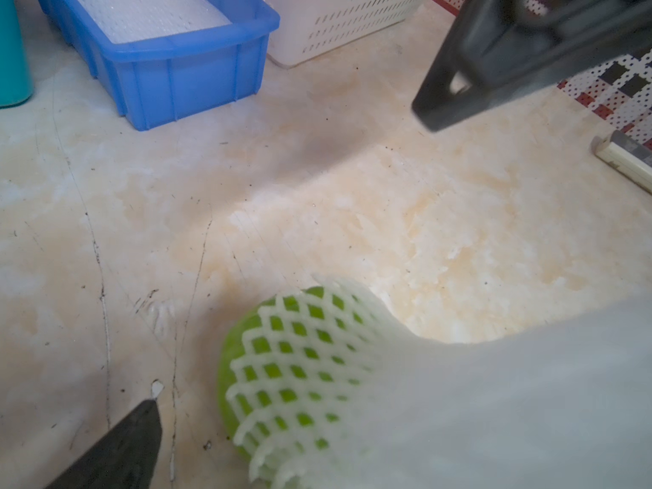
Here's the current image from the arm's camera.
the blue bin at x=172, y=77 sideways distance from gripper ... 7.6cm left.
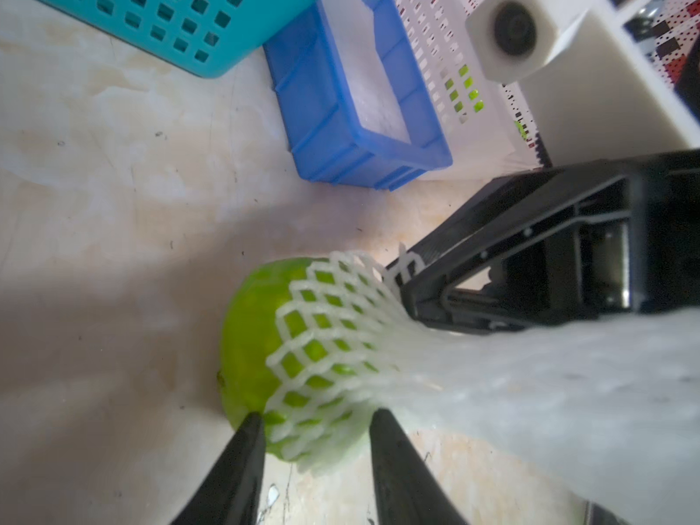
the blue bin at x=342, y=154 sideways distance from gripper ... 1.6cm right.
